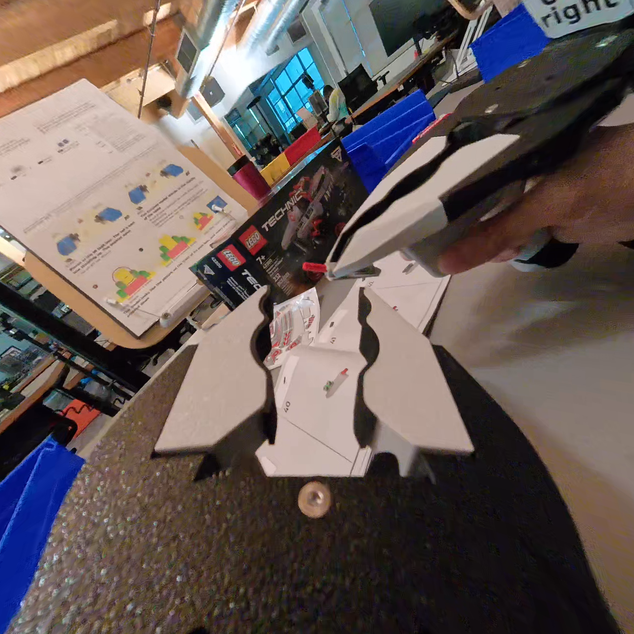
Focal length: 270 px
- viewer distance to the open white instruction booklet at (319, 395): 232 millimeters.
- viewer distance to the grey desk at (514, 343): 182 millimeters.
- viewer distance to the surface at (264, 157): 2358 millimeters.
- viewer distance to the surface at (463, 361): 194 millimeters.
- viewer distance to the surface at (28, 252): 397 millimeters.
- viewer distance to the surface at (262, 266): 372 millimeters.
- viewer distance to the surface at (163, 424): 67 millimeters.
